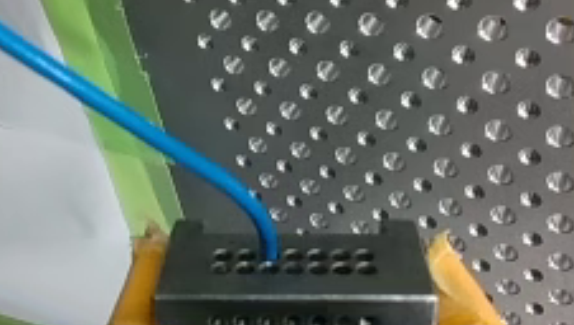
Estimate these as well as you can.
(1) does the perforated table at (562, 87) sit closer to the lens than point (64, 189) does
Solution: yes
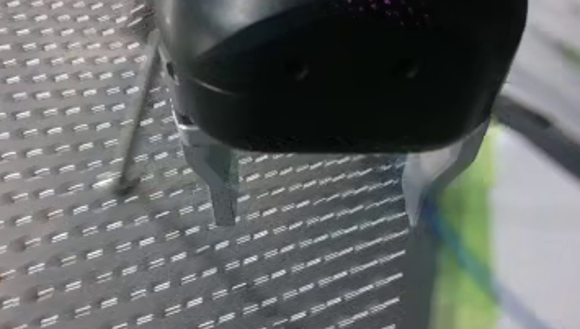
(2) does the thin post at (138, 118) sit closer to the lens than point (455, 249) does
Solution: yes
